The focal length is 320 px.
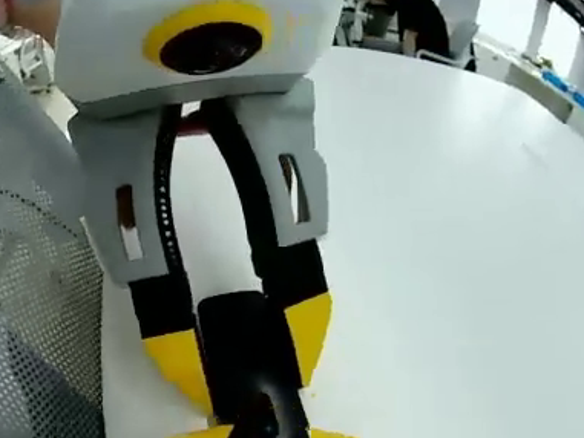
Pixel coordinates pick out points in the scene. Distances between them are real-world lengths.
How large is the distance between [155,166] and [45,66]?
3.71m

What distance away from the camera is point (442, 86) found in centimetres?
58.8

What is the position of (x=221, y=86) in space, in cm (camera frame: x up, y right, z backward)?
(4.5, -2.2, -10.0)

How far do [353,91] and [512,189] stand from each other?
0.26 metres

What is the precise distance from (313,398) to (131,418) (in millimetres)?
93

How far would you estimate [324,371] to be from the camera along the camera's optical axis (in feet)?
0.51

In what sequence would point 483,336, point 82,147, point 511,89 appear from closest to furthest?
point 82,147, point 483,336, point 511,89

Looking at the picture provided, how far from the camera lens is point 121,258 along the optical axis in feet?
0.35

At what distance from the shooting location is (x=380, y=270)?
209 millimetres

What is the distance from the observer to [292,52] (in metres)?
0.08

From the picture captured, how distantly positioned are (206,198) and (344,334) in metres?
0.15

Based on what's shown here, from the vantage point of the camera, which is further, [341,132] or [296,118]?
[341,132]

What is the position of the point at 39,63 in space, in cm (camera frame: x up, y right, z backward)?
(174.0, -245.8, -226.5)

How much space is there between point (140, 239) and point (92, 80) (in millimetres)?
62

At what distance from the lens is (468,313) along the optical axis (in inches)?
7.48

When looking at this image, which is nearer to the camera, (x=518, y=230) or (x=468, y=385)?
(x=468, y=385)

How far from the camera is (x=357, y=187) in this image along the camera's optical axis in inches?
10.76

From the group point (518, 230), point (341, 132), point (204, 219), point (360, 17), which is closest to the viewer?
point (204, 219)

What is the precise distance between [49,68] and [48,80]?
5.67 inches

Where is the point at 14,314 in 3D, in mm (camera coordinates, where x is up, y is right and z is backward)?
(-46, -153, -124)

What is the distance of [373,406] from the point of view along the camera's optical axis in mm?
142

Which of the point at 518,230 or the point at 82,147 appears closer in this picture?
the point at 82,147

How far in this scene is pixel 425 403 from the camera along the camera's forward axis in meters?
0.14
